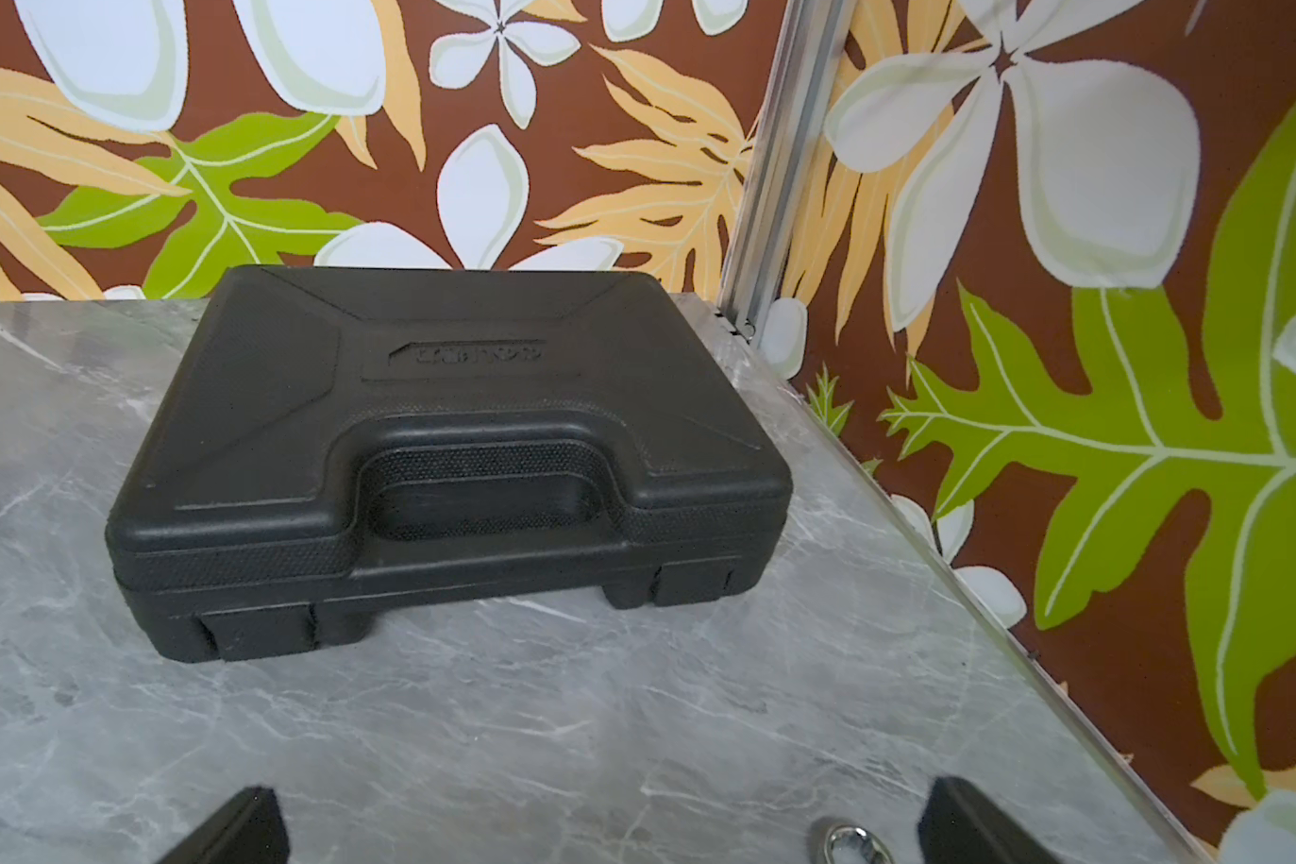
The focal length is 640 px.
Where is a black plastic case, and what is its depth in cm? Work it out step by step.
Location: (425, 435)
Edge pixels: (126, 478), (740, 400)
Span in pixels = sqrt((740 - 126)^2 + (478 - 400)^2) = 619 px
Real span ≈ 22.3 cm
Depth = focal length * real span / span in pixels = 640 * 22.3 / 619 = 23.1 cm
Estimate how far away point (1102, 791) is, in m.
0.228
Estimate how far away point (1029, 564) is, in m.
0.333
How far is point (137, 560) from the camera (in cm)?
18.8
